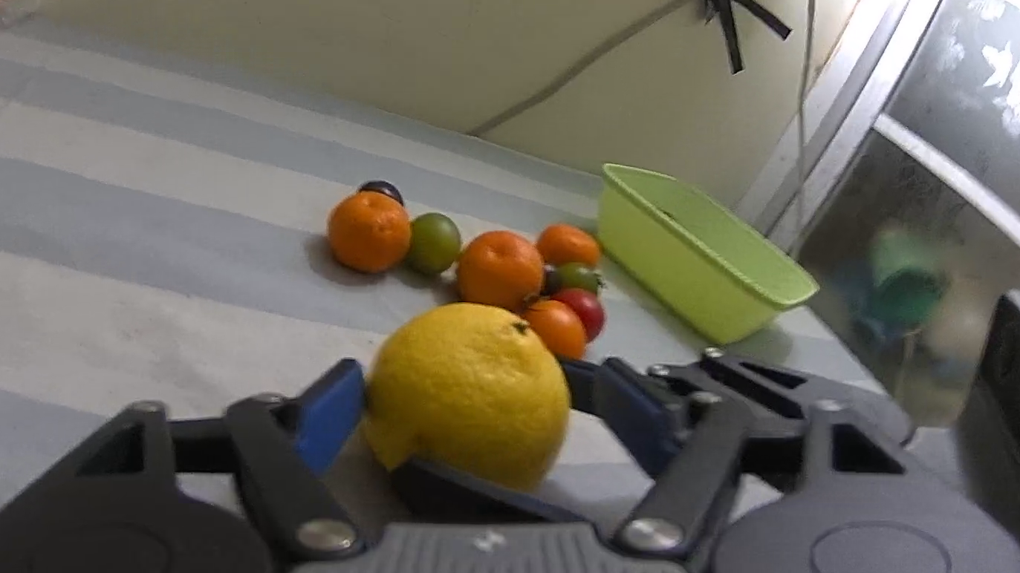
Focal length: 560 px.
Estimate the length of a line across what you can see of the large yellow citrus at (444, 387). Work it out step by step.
Physical size ~ 5.4 cm
Edge pixels: (368, 375), (569, 408)
Apparent size = sqrt((569 - 368)**2 + (408 - 375)**2) = 204 px
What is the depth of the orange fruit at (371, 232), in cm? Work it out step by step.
Physical size ~ 3.8 cm
Edge pixels: (327, 232), (411, 232)
Apparent size = 411 - 327 = 84 px
Distance = focal length * physical size / apparent size = 560 * 3.8 / 84 = 25.3 cm
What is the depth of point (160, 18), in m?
0.373
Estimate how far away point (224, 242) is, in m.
0.221
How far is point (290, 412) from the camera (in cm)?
9.9
